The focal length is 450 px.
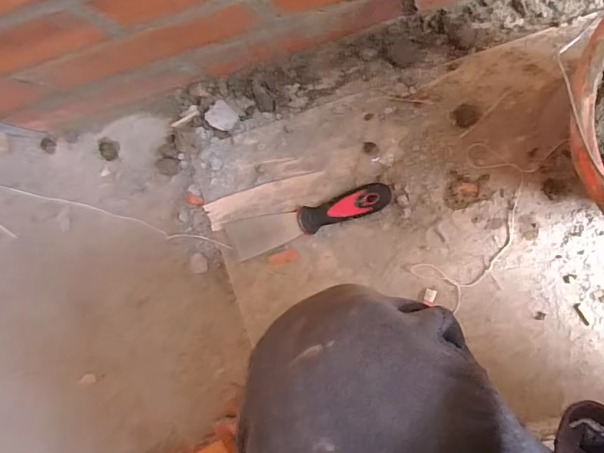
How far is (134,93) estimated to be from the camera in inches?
22.75

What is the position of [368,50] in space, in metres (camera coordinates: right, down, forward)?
(0.080, -0.202, 0.519)

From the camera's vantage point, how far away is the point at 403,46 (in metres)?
0.508

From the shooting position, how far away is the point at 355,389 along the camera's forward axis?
7.74 inches

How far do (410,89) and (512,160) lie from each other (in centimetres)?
13.9

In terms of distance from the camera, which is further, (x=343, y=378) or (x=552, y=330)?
(x=552, y=330)

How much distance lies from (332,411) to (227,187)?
1.293 ft

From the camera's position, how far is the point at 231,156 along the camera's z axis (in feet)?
1.821

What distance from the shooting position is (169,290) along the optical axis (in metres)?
0.590

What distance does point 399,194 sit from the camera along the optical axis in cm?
50.5

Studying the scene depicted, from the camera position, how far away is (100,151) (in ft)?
2.017

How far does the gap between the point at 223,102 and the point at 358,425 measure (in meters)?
0.444

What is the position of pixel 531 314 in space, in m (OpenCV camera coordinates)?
(0.265, 0.101, 0.476)

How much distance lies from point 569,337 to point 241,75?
48.5 centimetres

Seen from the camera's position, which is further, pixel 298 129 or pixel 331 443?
pixel 298 129

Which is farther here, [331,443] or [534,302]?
[534,302]

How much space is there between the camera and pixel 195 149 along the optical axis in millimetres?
568

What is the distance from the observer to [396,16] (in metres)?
0.513

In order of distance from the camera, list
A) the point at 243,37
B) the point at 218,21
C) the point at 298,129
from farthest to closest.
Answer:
the point at 298,129, the point at 243,37, the point at 218,21

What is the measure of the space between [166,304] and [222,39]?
1.058 feet

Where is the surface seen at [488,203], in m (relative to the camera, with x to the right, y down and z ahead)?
(0.212, -0.027, 0.481)

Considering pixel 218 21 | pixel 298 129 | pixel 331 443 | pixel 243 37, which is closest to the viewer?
pixel 331 443

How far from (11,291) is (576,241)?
0.748 m
